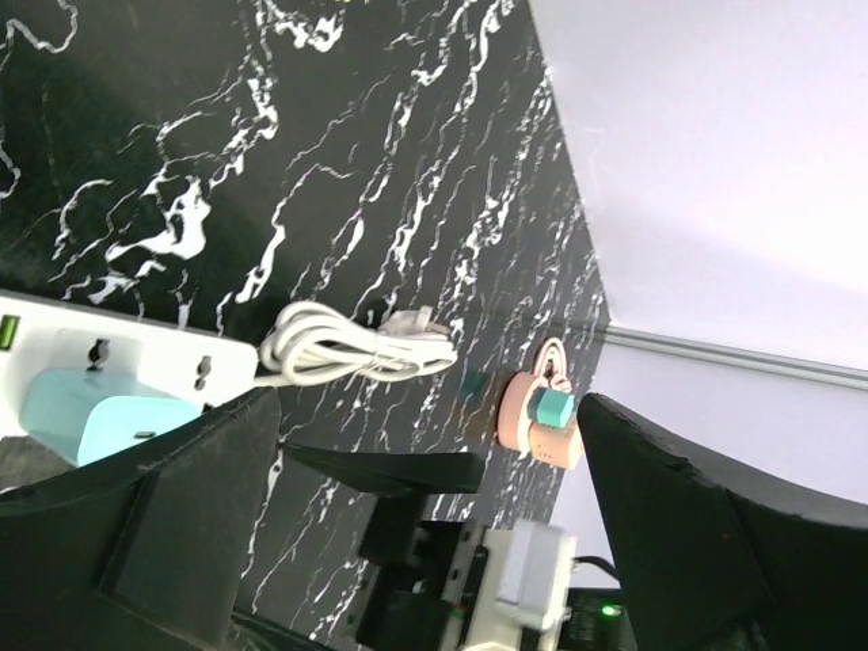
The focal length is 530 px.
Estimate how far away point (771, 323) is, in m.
0.889
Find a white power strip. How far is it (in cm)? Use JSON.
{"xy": [204, 369], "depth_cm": 25.4}
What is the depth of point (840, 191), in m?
0.600
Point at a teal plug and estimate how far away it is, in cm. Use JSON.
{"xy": [552, 407], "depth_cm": 64.1}
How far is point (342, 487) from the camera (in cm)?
41.1
